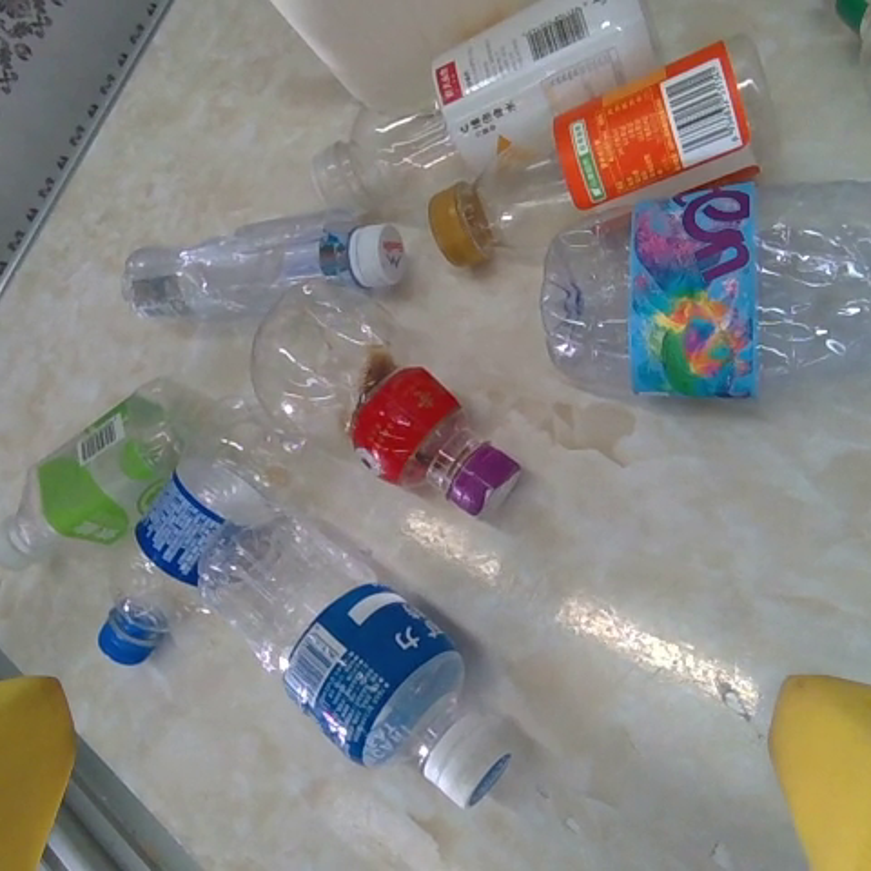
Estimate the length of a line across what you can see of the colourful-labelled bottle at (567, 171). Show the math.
Real size ≈ 15.7 cm
Endpoints: (430, 223), (768, 96)
Apparent size = √((768 - 430)² + (223 - 96)²) = 361 px
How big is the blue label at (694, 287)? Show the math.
Real size ≈ 8.4 cm
Endpoints: (694, 193), (694, 394)
Apparent size = 394 - 193 = 201 px
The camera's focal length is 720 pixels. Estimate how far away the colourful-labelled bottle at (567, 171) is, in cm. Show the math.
Depth = focal length · real size / apparent size = 720 · 15.7 / 361 = 31.3 cm
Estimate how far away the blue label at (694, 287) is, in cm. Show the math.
Depth = focal length · real size / apparent size = 720 · 8.4 / 201 = 30.1 cm
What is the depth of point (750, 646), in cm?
27.5
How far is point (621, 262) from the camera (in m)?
0.297
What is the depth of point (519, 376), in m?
0.356
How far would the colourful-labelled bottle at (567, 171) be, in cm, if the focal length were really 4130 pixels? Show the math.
Depth = focal length · real size / apparent size = 4130 · 15.7 / 361 = 179.6 cm
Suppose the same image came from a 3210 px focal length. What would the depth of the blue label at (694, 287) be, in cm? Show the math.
Depth = focal length · real size / apparent size = 3210 · 8.4 / 201 = 134.1 cm
